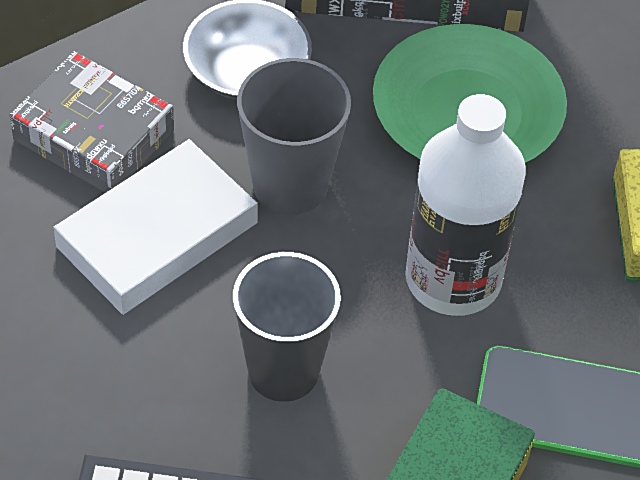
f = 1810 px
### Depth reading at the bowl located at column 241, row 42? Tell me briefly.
Estimated at 140cm.

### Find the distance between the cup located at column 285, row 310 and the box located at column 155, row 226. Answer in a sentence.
I'd say 12cm.

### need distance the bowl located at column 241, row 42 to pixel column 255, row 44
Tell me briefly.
Best guess: 1cm.

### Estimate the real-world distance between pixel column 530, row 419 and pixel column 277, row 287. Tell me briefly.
About 19cm.

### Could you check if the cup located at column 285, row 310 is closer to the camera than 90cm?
No.

